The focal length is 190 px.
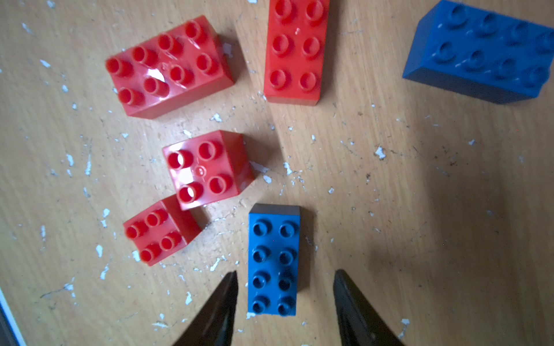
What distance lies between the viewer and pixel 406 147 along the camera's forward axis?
12.4 cm

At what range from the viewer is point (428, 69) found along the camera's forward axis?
0.101 m

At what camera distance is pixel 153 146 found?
133mm

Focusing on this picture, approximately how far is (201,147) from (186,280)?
0.108 metres

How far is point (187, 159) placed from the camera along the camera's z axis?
0.092 m

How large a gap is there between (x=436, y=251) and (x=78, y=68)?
26.7 cm

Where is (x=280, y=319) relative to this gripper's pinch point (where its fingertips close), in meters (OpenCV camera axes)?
(-0.001, 0.053, 0.050)

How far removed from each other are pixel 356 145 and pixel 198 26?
10.9 centimetres

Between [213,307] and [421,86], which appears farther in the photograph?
[421,86]

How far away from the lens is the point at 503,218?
12.6 centimetres

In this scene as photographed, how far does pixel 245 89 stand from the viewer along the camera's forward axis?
0.124m

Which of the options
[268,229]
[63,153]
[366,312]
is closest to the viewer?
[366,312]

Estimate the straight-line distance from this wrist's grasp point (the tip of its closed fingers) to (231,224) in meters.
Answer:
0.057

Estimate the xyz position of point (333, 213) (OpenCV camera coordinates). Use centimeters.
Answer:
(3.6, 2.7, 13.2)

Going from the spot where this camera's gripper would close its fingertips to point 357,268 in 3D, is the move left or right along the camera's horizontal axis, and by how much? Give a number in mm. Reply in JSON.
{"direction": "right", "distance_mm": 53}

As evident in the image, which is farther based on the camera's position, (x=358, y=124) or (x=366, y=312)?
(x=358, y=124)

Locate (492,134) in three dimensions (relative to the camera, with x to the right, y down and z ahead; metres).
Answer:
(0.131, -0.021, 0.120)

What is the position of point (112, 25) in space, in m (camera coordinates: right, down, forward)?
(-0.108, -0.087, 0.124)

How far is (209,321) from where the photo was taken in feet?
0.228

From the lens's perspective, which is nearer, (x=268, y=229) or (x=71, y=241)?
(x=268, y=229)

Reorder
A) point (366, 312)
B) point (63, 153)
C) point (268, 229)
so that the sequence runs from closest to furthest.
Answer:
point (366, 312) < point (268, 229) < point (63, 153)

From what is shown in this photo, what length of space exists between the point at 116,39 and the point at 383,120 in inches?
7.02

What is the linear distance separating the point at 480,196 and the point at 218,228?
17.5 cm

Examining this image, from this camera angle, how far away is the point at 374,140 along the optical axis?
124 millimetres

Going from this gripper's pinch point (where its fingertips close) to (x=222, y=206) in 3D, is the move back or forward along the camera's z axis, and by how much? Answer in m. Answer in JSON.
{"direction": "forward", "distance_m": 0.041}

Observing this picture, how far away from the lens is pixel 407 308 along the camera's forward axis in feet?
0.454
